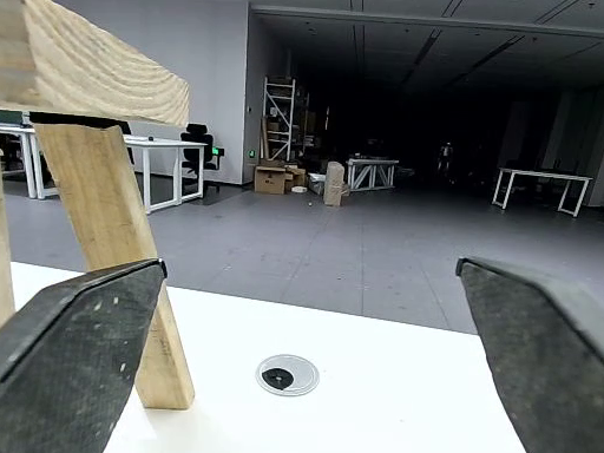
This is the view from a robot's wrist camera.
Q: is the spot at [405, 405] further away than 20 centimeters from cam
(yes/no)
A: yes
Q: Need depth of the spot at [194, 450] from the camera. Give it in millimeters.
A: The depth is 237 millimeters.
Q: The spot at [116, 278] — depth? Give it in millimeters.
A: Close to 78 millimeters.
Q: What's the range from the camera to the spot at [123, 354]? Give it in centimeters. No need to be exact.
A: Maybe 8 centimeters.
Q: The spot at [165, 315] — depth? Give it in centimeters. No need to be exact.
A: About 23 centimeters from the camera.
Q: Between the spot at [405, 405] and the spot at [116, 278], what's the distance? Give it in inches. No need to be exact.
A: Straight line: 11 inches.
